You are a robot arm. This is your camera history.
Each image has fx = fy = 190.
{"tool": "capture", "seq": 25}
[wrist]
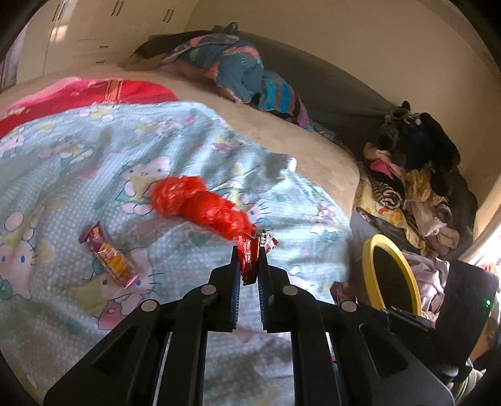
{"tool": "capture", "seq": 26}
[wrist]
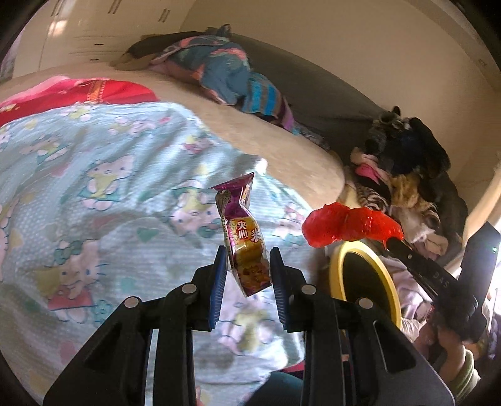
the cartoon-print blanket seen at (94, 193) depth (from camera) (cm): 20
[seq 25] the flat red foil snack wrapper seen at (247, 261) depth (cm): 11
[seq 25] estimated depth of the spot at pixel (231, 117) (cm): 71
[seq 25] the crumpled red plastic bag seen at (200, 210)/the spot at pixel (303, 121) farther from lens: spot at pixel (303, 121)
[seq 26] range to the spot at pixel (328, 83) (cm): 128
